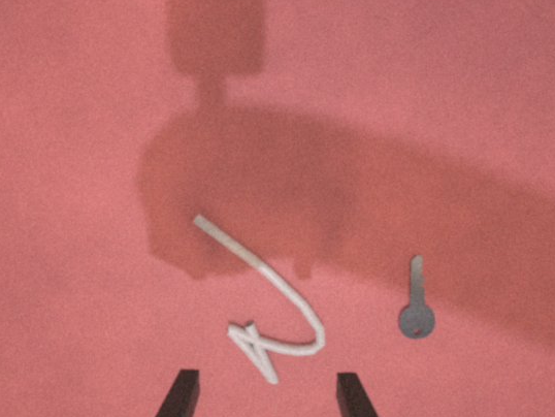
1. From the camera's point of view, is point (54, 353) more than 9.7 centimetres away? (Y/N)
Y
2. So how far away from us is the key seen at (416, 306) in this picture (centimetres)? Roughly is fine. Say it as you would aloud.
twenty-three centimetres
3. Depth estimate for point (378, 363), please. Report lengths in centimetres. Roughly is fine. Say it as you would aloud.
twenty-four centimetres
4. Depth reading at point (482, 158) (centimetres)? Roughly is fine. Say it as you would aloud.
twenty-two centimetres
5. Can you tell how far point (191, 79) is from the camera (centimetres)? Roughly is fine. Say it as you would aloud.
twenty-one centimetres
6. Give me the direct distance from point (378, 363) to the key seen at (416, 306). Report lengths in centimetres. Roughly is fine. Say it as you would aloud.
four centimetres
